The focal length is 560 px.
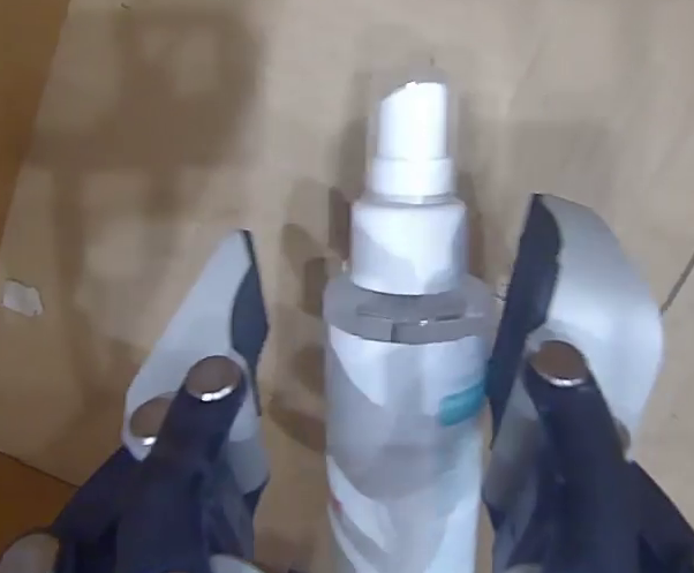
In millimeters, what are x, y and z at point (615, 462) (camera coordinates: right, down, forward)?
(37, 25, 75)

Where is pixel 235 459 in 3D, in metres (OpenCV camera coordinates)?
(-0.018, 0.027, 0.089)

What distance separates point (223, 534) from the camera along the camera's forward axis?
3.17 inches

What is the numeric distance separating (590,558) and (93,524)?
65mm

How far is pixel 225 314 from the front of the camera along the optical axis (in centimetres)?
10.9

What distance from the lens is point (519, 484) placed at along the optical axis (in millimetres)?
86

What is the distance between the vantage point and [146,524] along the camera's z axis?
7.4 cm

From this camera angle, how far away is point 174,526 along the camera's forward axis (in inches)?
2.90

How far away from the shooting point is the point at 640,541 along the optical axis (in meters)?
0.072

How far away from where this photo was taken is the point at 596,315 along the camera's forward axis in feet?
0.318

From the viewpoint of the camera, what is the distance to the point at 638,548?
2.65 inches
